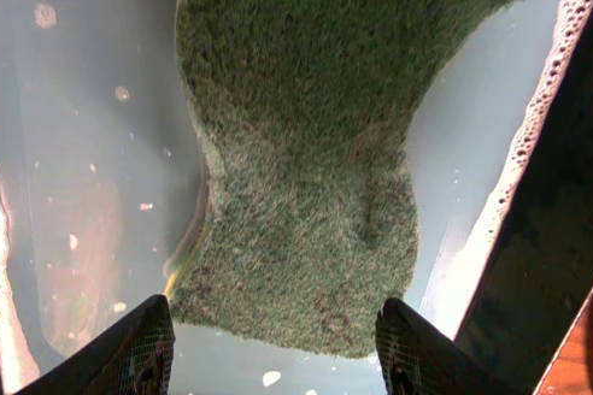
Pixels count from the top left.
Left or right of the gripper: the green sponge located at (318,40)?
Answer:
right
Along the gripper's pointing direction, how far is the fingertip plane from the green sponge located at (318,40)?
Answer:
33mm
